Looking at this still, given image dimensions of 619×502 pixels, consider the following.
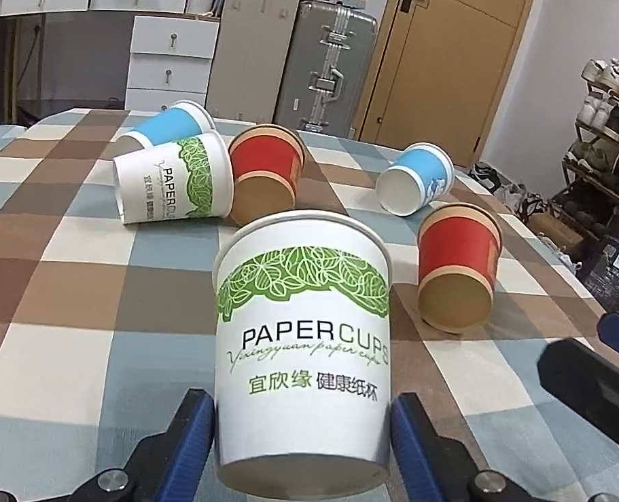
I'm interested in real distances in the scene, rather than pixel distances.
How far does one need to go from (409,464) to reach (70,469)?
14.1cm

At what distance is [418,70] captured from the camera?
2.29 metres

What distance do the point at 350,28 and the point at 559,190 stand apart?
4.716ft

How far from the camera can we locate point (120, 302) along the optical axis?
0.23 metres

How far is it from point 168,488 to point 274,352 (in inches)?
2.02

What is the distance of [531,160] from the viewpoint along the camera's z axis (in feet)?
7.45

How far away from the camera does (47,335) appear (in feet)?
0.64

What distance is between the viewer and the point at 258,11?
1493 millimetres

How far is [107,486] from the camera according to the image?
68mm

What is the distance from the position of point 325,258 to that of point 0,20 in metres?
2.10

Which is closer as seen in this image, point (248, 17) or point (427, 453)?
point (427, 453)

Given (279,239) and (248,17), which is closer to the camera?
(279,239)

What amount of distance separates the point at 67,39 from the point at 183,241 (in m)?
2.04

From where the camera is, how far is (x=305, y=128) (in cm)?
180.5

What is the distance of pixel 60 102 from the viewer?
178.7 centimetres

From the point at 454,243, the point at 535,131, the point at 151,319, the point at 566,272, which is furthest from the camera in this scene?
the point at 535,131

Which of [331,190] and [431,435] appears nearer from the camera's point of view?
[431,435]

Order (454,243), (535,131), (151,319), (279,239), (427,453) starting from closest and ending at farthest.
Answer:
(427,453) → (279,239) → (151,319) → (454,243) → (535,131)

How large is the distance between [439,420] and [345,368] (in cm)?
13.5

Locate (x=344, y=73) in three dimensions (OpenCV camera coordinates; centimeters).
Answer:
(15.2, -77.9, 170.7)

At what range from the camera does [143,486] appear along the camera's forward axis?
72mm

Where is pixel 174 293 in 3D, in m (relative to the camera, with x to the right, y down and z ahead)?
(-0.085, 0.026, 0.255)

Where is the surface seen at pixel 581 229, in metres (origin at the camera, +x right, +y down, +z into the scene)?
(1.233, -0.126, 1.610)
